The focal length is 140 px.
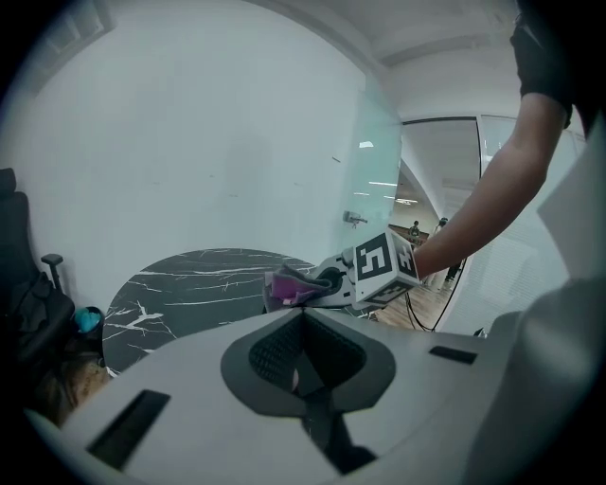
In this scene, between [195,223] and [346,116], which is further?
[346,116]

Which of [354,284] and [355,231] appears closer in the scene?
[354,284]

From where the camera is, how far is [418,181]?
2169mm

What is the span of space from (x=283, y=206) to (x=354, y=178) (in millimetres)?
670

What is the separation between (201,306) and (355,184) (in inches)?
49.22

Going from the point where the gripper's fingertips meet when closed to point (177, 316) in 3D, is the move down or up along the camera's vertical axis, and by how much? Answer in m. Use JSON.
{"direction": "down", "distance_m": 0.119}

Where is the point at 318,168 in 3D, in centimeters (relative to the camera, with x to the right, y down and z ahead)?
(10.9, -49.8, 91.2)

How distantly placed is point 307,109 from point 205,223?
94.0 centimetres

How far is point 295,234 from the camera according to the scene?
3.105 feet

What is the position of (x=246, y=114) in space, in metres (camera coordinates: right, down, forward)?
(-0.301, -0.685, 0.591)

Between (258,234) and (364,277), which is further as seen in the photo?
(258,234)

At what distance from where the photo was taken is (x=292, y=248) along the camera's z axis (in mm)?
956

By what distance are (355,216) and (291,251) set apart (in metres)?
0.524

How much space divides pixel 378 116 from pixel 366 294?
5.628ft

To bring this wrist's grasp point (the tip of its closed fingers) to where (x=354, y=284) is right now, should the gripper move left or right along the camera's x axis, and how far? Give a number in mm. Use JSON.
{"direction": "right", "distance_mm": 71}

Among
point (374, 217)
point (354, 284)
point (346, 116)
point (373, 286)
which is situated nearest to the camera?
point (373, 286)

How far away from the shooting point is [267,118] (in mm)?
654

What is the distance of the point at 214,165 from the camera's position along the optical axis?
59.9 centimetres

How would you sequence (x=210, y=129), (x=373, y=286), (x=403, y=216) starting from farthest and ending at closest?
1. (x=403, y=216)
2. (x=210, y=129)
3. (x=373, y=286)

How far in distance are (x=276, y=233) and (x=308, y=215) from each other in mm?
257

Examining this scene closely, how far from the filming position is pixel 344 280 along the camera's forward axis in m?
0.224

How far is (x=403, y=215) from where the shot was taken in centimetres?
350.3

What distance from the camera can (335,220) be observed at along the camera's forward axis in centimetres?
110.2

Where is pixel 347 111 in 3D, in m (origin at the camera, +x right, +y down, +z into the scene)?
(0.357, -1.046, 0.890)

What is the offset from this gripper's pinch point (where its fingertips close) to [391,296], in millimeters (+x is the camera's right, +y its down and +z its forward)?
(107, 18, 51)

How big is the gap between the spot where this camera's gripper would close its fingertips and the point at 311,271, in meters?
0.565

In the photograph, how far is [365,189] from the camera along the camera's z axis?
3.871ft
